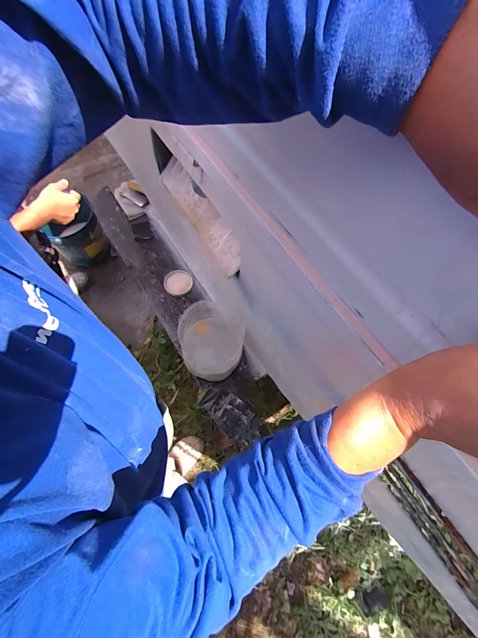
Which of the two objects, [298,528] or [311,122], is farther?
[311,122]

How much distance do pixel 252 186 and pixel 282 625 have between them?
1488mm

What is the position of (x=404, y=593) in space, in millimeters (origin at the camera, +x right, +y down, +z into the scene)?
(606, 1006, 1107)

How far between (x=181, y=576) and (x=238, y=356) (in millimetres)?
594

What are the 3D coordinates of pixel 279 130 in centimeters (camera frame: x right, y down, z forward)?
(4.4, -20.7, 33.2)

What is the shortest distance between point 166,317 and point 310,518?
80.1cm

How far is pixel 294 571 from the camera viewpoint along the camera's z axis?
1.189 metres

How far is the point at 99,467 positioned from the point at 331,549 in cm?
127.0

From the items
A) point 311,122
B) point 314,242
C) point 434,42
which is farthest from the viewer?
point 314,242

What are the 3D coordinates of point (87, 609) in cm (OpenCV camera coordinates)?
(-9.5, 18.2, 18.9)

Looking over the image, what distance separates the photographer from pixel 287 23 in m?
0.165

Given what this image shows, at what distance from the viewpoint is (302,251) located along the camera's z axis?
432 millimetres

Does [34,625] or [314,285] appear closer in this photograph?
[34,625]

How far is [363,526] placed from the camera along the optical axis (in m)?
1.219

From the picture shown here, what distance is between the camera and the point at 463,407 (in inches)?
7.77

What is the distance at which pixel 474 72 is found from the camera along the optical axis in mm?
144

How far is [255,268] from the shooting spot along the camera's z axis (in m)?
0.618

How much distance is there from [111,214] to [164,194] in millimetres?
212

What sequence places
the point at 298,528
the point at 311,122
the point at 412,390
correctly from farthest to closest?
the point at 311,122, the point at 298,528, the point at 412,390

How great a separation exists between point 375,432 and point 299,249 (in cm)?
27.1

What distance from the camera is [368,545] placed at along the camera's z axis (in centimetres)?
117.6

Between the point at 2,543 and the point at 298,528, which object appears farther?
the point at 298,528

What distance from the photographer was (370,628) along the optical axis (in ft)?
3.557
